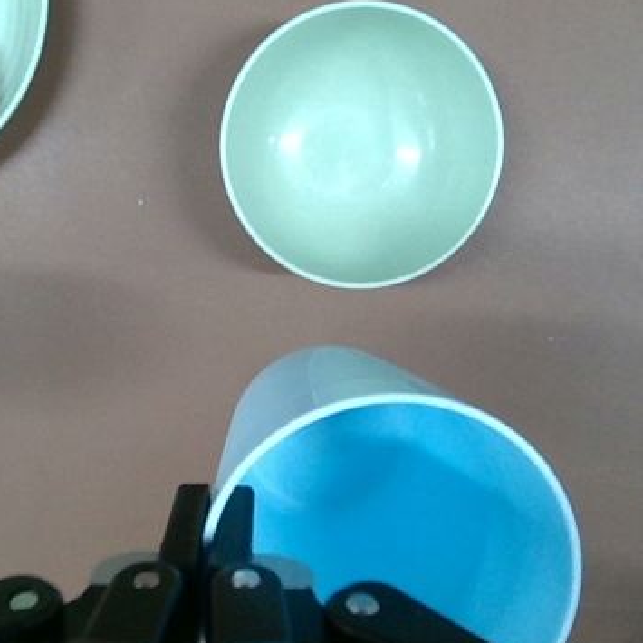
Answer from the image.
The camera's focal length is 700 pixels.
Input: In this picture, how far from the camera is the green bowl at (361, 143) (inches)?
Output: 14.8 in
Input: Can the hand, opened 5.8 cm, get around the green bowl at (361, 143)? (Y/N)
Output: N
